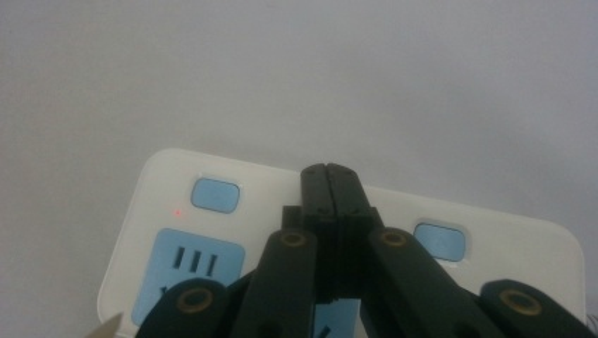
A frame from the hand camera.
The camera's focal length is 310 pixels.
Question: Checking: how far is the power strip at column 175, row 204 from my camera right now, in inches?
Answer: The power strip at column 175, row 204 sits about 4.6 in away.

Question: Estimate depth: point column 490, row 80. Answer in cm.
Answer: About 15.9 cm from the camera.

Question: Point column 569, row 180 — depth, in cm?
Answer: Looks like 14.4 cm.

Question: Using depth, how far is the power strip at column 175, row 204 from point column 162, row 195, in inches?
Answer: Somewhere around 0.3 in.

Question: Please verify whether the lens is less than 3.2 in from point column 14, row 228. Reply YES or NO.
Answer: NO

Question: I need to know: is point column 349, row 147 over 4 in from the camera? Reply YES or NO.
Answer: YES

